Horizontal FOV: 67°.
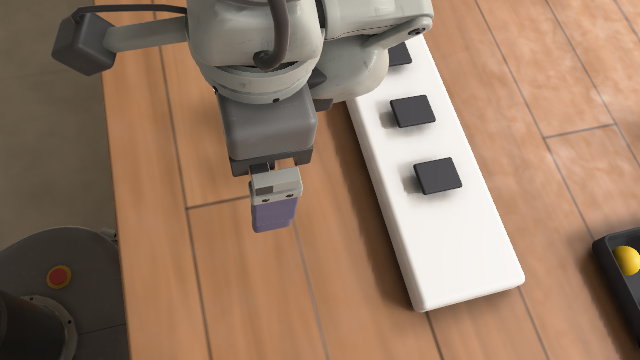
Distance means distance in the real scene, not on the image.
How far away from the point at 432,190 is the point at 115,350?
0.730 metres

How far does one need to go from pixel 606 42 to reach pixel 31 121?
4.723 feet

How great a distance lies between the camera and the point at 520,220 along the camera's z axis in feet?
1.987

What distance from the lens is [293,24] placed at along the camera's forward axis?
202mm

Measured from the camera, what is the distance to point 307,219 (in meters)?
0.575

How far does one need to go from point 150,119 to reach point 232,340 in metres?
0.290

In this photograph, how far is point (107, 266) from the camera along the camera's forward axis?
1.005m

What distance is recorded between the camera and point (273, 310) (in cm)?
52.8

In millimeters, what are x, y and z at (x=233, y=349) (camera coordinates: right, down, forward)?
(-91, 178, 507)

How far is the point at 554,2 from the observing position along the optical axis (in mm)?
770

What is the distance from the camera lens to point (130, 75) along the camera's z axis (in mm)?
630

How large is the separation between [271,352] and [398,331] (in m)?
0.141

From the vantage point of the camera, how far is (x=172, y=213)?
560 millimetres

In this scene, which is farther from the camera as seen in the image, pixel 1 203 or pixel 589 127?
pixel 1 203

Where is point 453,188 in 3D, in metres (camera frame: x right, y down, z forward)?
(0.154, 0.010, 0.558)

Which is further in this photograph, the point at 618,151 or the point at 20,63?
the point at 20,63

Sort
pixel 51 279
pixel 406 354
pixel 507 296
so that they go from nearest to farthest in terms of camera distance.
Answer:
1. pixel 406 354
2. pixel 507 296
3. pixel 51 279

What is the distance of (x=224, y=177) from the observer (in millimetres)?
586

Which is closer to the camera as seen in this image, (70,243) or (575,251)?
(575,251)

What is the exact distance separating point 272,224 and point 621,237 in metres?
0.487

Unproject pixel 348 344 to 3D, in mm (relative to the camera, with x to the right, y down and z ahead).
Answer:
(31, 178, 522)

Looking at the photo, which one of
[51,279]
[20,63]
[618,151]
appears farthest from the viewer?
[20,63]

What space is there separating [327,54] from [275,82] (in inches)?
2.24
